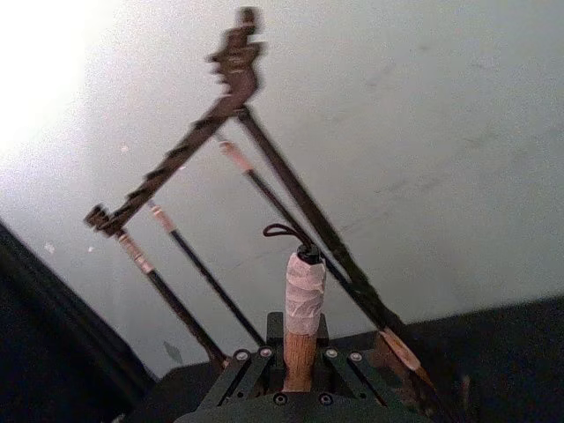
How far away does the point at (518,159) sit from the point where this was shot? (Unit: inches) About 12.5 in
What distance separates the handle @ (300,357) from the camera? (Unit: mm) About 134 mm
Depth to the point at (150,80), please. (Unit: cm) About 46.8 cm
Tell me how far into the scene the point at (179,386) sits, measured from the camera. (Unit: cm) About 79.1 cm
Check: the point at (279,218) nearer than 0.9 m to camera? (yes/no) Yes
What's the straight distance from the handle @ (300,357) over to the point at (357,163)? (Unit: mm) About 292 mm
